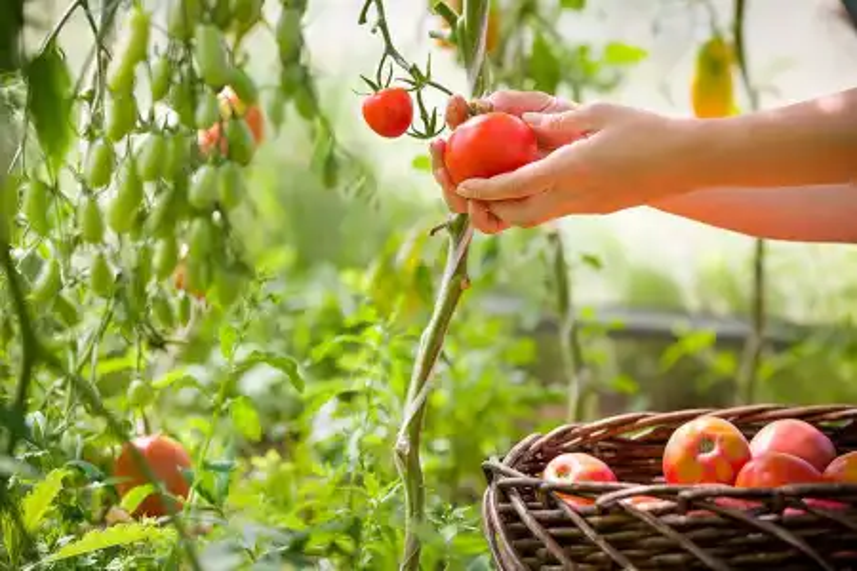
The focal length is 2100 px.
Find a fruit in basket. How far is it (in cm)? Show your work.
Position in the image: (705, 452)
Opposite edges: (663, 461), (747, 444)
Apparent span = √((747 - 663)² + (461 - 444)²) = 86 px
Actual span ≈ 6.7 cm
Distance = focal length · actual span / apparent span = 2100 · 6.7 / 86 = 163.6 cm
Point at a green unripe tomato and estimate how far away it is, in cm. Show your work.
Position in the image: (37, 206)
Opposite edges: (35, 179), (40, 235)
Apparent span = √((40 - 35)² + (235 - 179)²) = 56 px
Actual span ≈ 4.3 cm
Distance = focal length · actual span / apparent span = 2100 · 4.3 / 56 = 161.2 cm
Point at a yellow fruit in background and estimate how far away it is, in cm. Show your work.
Position in the image: (713, 80)
Opposite edges: (711, 117), (715, 37)
Apparent span = √((715 - 711)² + (117 - 37)²) = 80 px
Actual span ≈ 9.2 cm
Distance = focal length · actual span / apparent span = 2100 · 9.2 / 80 = 241.5 cm
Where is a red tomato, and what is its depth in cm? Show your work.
Position in the image: (490, 147)
Opposite edges: (444, 160), (534, 134)
Apparent span = √((534 - 444)² + (160 - 134)²) = 94 px
Actual span ≈ 7.4 cm
Distance = focal length · actual span / apparent span = 2100 · 7.4 / 94 = 165.3 cm
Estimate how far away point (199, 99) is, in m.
1.557
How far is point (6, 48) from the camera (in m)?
1.276
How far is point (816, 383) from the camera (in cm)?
320.2
